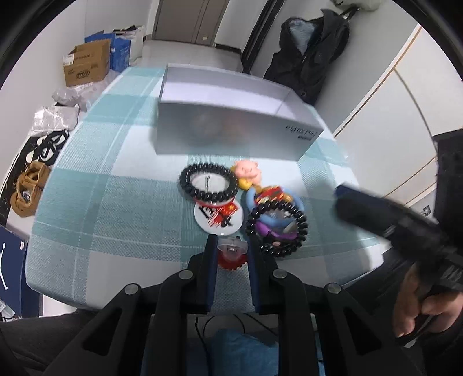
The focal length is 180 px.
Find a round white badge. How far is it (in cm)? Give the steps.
Pixel: (222, 221)
Endpoints: (196, 220), (243, 216)
Size in the image = √((243 - 196)² + (220 - 216)²) = 47 px
Actual size ≈ 4.1 cm
Depth = focal length · actual size / size in the image = 180 · 4.1 / 47 = 15.7 cm
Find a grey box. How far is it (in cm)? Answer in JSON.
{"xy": [213, 111], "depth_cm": 13.8}
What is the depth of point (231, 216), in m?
0.150
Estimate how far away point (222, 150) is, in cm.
18.6
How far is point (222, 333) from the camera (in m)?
0.214
